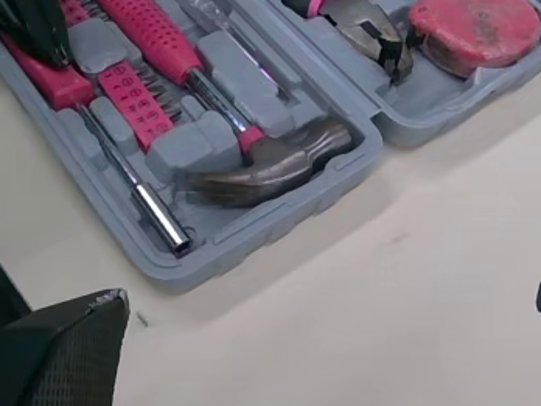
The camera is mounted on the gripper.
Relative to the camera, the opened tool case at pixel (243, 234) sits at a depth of 24.8 cm.
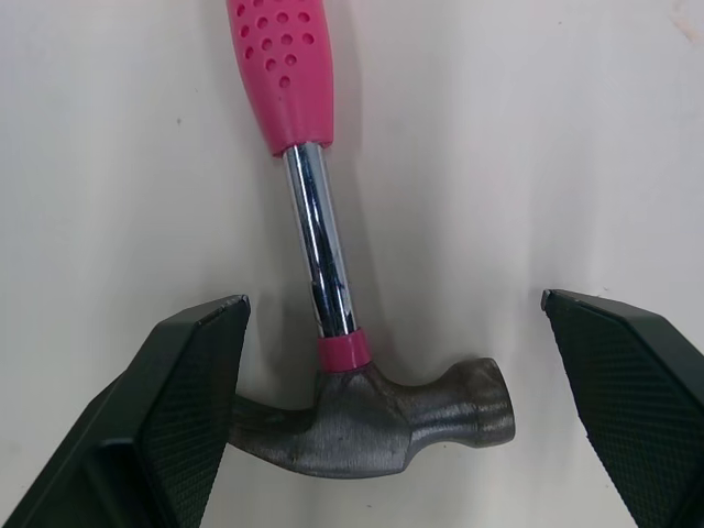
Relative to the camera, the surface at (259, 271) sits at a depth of 10.5 cm.
